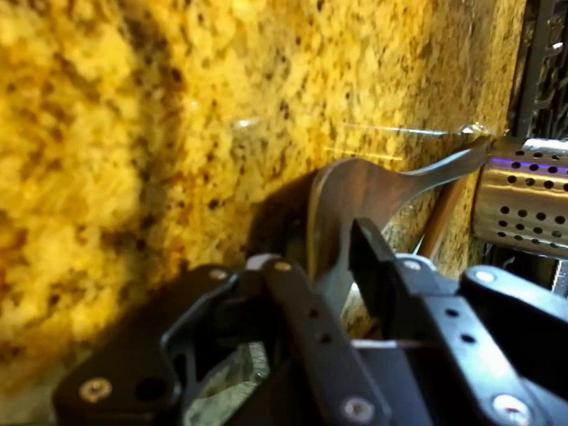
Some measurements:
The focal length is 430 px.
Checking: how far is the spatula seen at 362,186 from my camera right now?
7.8 inches.
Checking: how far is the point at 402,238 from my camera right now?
11.6 inches.
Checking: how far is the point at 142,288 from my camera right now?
4.6 inches.
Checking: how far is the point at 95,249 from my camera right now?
4.0 inches.
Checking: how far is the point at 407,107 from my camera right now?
10.0 inches.
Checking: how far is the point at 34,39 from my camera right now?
3.2 inches.
